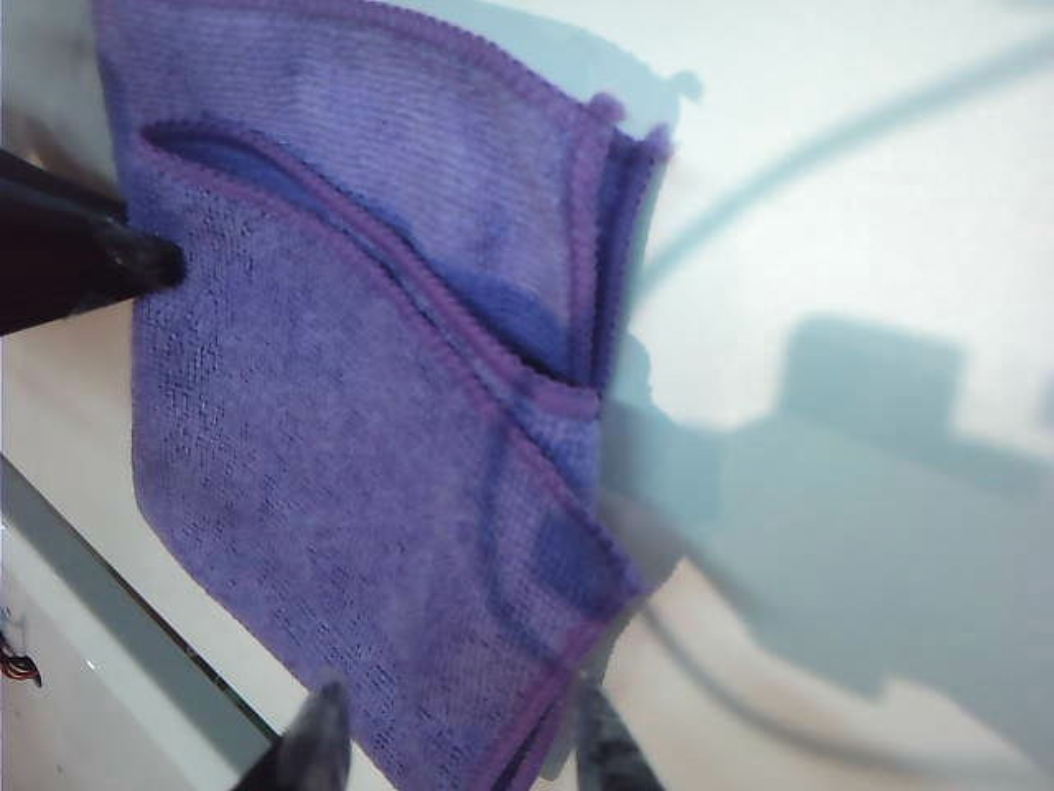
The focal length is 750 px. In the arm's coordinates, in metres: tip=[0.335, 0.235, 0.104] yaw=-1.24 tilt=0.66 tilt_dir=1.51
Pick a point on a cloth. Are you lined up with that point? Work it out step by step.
Cloth: pixel (364, 429)
Going straight down, the gripper lands at: (621, 559)
Offset right in the picture ≈ -0.070 m
Offset up in the picture ≈ 0.005 m
Picture right, in the arm's axes = (cos(yaw), sin(yaw)) = (cos(-1.24), sin(-1.24)) = (0.325, -0.946)
Picture up, in the arm's axes = (-sin(yaw), cos(yaw)) = (0.946, 0.325)
Move = offset right × picture right + offset up × picture up = -0.070 × (0.325, -0.946) + 0.005 × (0.946, 0.325) = (-0.018, 0.068) m
New position = tip + move = (0.335, 0.235) + (-0.018, 0.068) = (0.317, 0.303) m
Distance to move = √((-0.018)² + 0.068²) = 0.070 m
Lined up (within 0.02 m)? 0.070 ≥ 0.02, so no
